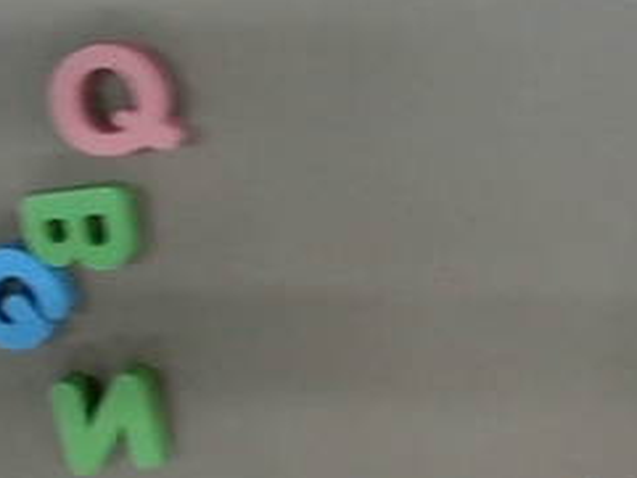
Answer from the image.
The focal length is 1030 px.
The distance between the camera and the green letter at x=128, y=413 comes out to 12 inches.
Looking through the camera, the red-pink letter at x=146, y=125 is about 11 inches away.
